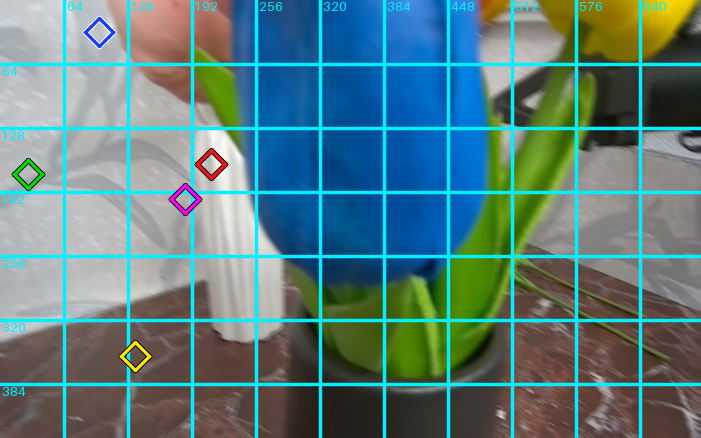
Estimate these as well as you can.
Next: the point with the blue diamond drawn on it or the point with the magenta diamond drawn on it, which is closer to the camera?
The point with the blue diamond drawn on it

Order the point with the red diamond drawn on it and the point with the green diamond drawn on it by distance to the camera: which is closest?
The point with the red diamond drawn on it

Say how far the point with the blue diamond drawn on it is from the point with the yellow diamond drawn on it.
About 33 cm

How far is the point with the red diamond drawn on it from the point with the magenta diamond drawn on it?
About 22 cm

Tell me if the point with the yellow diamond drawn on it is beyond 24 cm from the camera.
Yes

